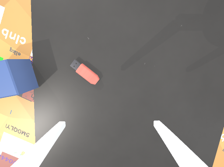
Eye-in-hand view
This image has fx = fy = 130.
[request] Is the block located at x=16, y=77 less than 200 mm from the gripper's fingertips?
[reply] Yes
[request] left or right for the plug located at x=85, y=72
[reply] Left
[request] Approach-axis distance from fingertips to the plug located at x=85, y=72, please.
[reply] Approximately 6.9 cm
